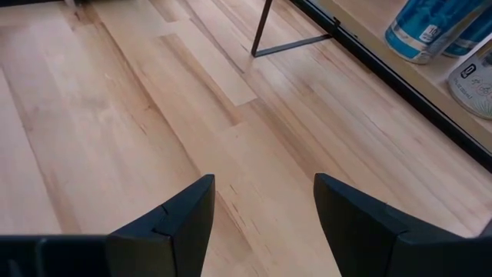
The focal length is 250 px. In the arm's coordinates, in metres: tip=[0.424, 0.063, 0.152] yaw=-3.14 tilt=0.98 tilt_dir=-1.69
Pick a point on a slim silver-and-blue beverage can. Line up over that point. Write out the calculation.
Slim silver-and-blue beverage can: pixel (473, 35)
Spot straight below the gripper: (224, 255)
Error right in the image ~ 0.214 m
Error up in the image ~ 0.173 m
Image right, in the arm's axes = (cos(yaw), sin(yaw)) = (cos(-3.14), sin(-3.14)) = (-1.000, -0.002)
Image up, in the arm's axes = (-sin(yaw), cos(yaw)) = (0.002, -1.000)
Move = error right * image right + error up * image up = 0.214 * (-1.000, -0.002) + 0.173 * (0.002, -1.000) = (-0.214, -0.173) m
Goal = tip + move = (0.424, 0.063) + (-0.214, -0.173) = (0.210, -0.110) m
Distance to move = sqrt((-0.214)**2 + (-0.173)**2) = 0.275 m
Lined up already (within 0.02 m)? 0.275 >= 0.02, so no
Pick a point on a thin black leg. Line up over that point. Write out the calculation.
Thin black leg: pixel (310, 41)
Spot straight below the gripper: (224, 255)
Error right in the image ~ 0.148 m
Error up in the image ~ 0.385 m
Image right, in the arm's axes = (cos(yaw), sin(yaw)) = (cos(-3.14), sin(-3.14)) = (-1.000, -0.002)
Image up, in the arm's axes = (-sin(yaw), cos(yaw)) = (0.002, -1.000)
Move = error right * image right + error up * image up = 0.148 * (-1.000, -0.002) + 0.385 * (0.002, -1.000) = (-0.147, -0.385) m
Goal = tip + move = (0.424, 0.063) + (-0.147, -0.385) = (0.277, -0.322) m
Distance to move = sqrt((-0.147)**2 + (-0.385)**2) = 0.412 m
Lined up already (within 0.02 m)? 0.412 >= 0.02, so no
